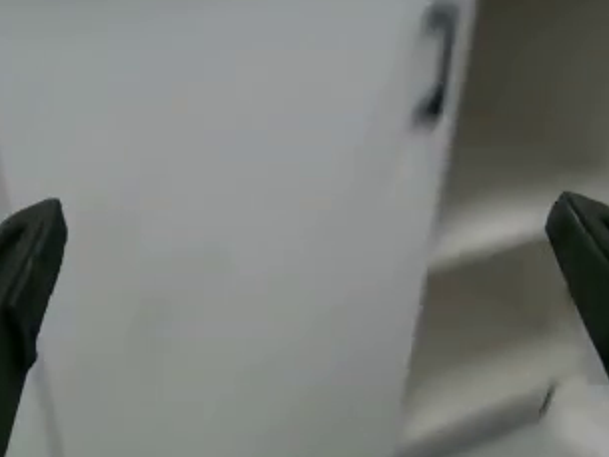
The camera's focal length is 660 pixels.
(1) So how far away from us is the surface at (494, 434) in this picture? [cm] No need to be exact. Answer in JSON.
Solution: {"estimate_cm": 102}
(2) In this picture, how far from the camera is the surface at (300, 276)? [cm] No need to be exact. Answer in JSON.
Solution: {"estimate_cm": 60}
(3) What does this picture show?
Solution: A large pale panel with a dark handle stands beside pale shelves, with dark gripper fingers at the left and right edges.
(4) Depth estimate for the point near (226, 190), please. [cm] No need to be exact. Answer in JSON.
Solution: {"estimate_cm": 52}
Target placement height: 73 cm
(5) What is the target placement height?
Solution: 73 cm
(6) Estimate how far from the lens the surface at (606, 258) is. [cm] No need to be exact. Answer in JSON.
Solution: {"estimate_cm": 12}
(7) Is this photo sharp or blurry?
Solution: Blurry
